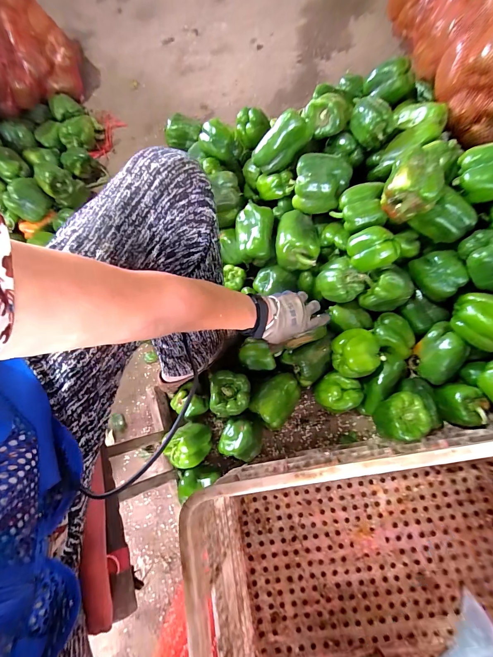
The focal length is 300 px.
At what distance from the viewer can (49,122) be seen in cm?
91.7

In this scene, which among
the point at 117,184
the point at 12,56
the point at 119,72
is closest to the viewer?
the point at 117,184

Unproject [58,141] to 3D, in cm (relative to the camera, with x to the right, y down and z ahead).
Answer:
(-56.2, -55.9, 89.8)

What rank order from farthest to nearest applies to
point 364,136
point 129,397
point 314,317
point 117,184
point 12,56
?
point 12,56, point 129,397, point 364,136, point 314,317, point 117,184

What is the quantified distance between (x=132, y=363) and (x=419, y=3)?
3.901 ft

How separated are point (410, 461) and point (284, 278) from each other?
419mm

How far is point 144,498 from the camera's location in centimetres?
64.2

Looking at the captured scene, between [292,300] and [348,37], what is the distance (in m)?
1.105

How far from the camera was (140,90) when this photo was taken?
1018mm

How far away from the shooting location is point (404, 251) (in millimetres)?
584

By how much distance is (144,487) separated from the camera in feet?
1.850

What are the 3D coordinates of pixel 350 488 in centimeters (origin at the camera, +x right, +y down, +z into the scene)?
(20.4, 31.5, 59.0)

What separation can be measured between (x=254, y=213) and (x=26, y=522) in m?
0.584

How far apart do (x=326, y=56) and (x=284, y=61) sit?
13.7cm

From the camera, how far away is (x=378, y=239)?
1.731ft

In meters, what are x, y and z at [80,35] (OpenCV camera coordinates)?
(-0.594, -1.048, 1.074)

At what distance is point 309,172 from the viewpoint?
1.942ft

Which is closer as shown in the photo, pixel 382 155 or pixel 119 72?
pixel 382 155

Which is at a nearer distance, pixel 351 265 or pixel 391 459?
pixel 391 459

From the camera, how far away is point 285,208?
2.201 ft

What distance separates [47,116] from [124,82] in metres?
0.278

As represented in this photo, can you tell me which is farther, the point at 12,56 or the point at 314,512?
the point at 12,56

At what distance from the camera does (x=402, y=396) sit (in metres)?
0.528
